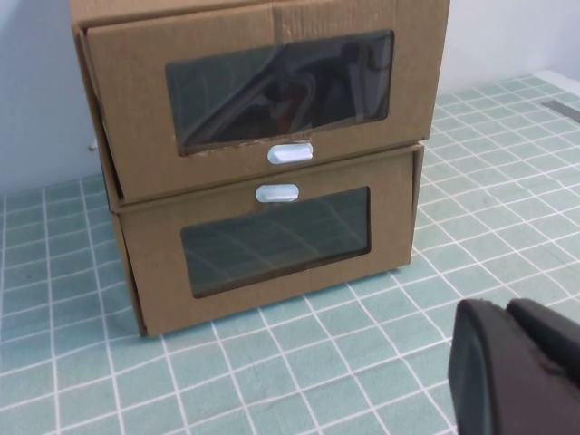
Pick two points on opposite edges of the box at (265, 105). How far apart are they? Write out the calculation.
Actual size ≈ 27.1 cm
Opposite edges: (91, 105), (433, 105)
Size in pixels = 433 − 91 = 342 px
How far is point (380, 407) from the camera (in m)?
0.440
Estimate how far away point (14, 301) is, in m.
0.558
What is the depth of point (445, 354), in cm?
48.1
